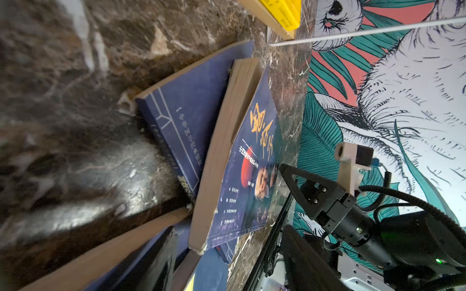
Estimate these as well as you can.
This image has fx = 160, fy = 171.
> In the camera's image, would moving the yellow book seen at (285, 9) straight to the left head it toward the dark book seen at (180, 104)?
yes
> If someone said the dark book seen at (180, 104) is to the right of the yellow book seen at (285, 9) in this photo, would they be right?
no
